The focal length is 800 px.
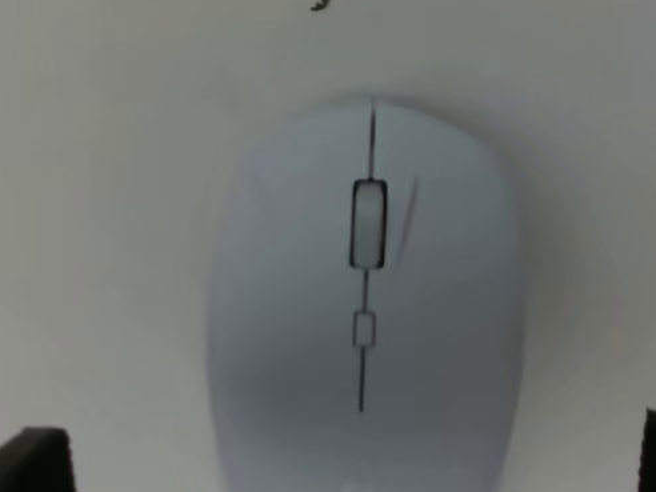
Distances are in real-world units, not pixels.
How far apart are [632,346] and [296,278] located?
0.236ft

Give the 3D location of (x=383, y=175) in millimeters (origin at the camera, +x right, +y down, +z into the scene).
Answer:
(11, -14, 154)

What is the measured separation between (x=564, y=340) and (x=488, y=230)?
0.032 meters

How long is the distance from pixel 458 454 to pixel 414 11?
88 mm

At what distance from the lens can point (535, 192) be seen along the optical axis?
0.165 m

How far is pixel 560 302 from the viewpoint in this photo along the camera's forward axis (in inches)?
6.59

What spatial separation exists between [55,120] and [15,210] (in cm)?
2.1

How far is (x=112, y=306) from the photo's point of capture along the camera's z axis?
0.173 metres

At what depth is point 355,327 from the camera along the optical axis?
0.502 ft

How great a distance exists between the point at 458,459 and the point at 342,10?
9.2 centimetres

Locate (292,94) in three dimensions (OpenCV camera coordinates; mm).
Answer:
(-7, -31, 165)

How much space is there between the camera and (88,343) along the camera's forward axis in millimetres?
174

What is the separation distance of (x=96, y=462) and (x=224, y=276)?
53mm

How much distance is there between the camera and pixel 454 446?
0.155 metres

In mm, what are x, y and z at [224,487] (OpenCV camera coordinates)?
(-22, 52, 174)

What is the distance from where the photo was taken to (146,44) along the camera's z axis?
0.545 ft

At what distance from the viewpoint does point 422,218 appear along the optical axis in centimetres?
15.3

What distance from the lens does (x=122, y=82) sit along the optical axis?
0.167 m
